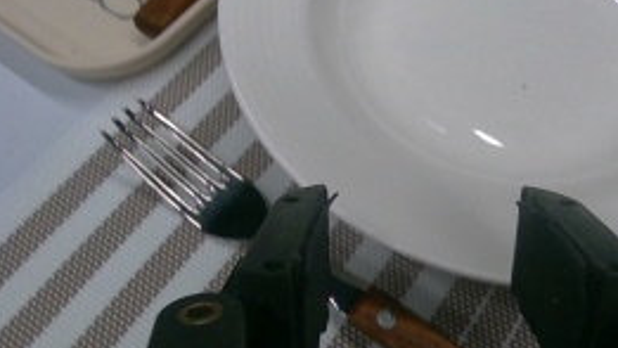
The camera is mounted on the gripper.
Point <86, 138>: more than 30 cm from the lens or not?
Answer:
No.
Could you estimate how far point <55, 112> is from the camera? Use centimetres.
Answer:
21.5
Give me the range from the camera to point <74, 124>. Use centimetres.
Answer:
21.1
